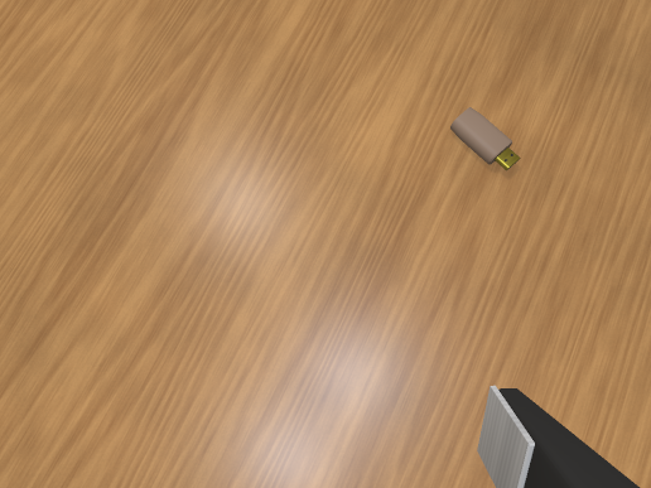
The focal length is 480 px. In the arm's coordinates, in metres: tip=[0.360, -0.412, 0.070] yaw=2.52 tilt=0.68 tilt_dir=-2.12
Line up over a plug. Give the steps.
Plug: pixel (485, 139)
Where the gripper would land if it went straight down: (280, 424)
Offset right in the image: about 0.085 m
Offset up in the image: about 0.115 m
Image right, in the arm's axes = (cos(yaw), sin(yaw)) = (cos(2.52), sin(2.52)) = (-0.813, 0.582)
Image up, in the arm's axes = (-sin(yaw), cos(yaw)) = (-0.582, -0.813)
Move = offset right * image right + offset up * image up = 0.085 * (-0.813, 0.582) + 0.115 * (-0.582, -0.813) = (-0.136, -0.044) m
Goal = tip + move = (0.360, -0.412) + (-0.136, -0.044) = (0.224, -0.456) m
Distance to move = sqrt((-0.136)^2 + (-0.044)^2) = 0.143 m
Already lined up (within 0.02 m)? 0.143 >= 0.02, so no
